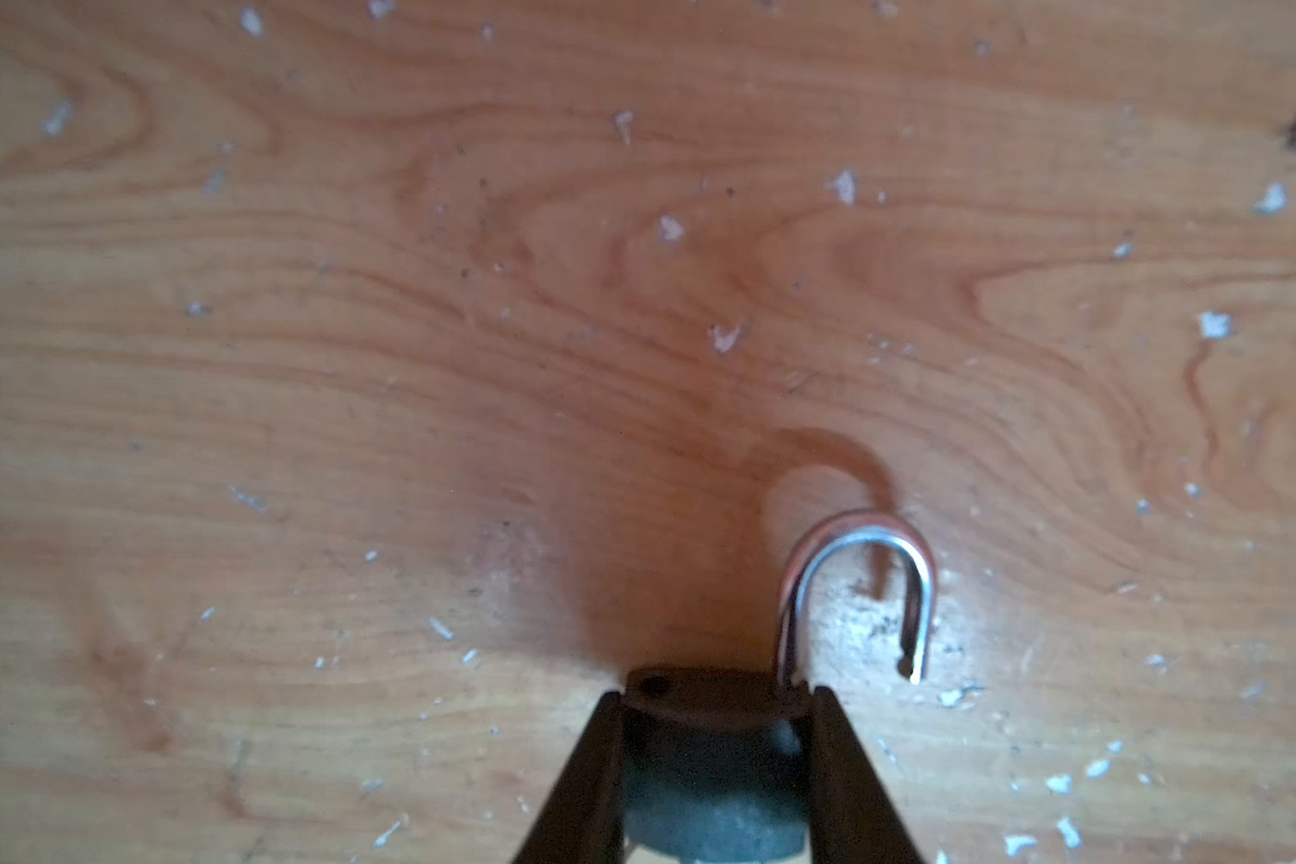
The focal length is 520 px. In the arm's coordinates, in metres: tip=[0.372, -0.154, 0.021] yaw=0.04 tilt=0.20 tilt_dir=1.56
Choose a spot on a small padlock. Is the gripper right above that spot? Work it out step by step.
Small padlock: at (712, 793)
Spot straight below the gripper: (706, 721)
Offset right in the image ≈ 0.001 m
Offset up in the image ≈ -0.005 m
Image right, in the arm's axes = (cos(yaw), sin(yaw)) = (cos(0.04), sin(0.04)) = (0.999, 0.040)
Image up, in the arm's axes = (-sin(yaw), cos(yaw)) = (-0.040, 0.999)
Move = offset right × image right + offset up × image up = 0.001 × (0.999, 0.040) + (-0.005) × (-0.040, 0.999) = (0.001, -0.005) m
Goal = tip + move = (0.372, -0.154) + (0.001, -0.005) = (0.373, -0.159) m
Distance to move = √(0.001² + (-0.005)²) = 0.005 m
Lined up (within 0.02 m)? 0.005 < 0.02, so yes
